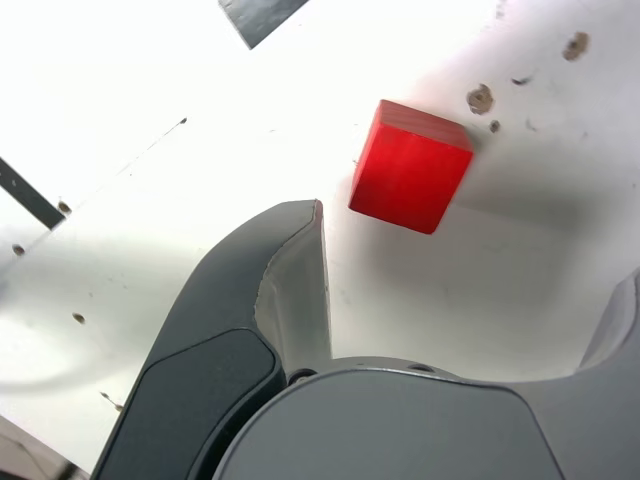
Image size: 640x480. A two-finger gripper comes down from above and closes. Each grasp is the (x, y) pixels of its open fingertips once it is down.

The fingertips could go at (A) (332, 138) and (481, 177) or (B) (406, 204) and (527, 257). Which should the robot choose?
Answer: A

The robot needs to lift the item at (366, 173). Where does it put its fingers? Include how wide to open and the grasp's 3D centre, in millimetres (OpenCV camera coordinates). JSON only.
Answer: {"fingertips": [[343, 137], [469, 177]], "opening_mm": 62, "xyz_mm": [42, -39, 184]}

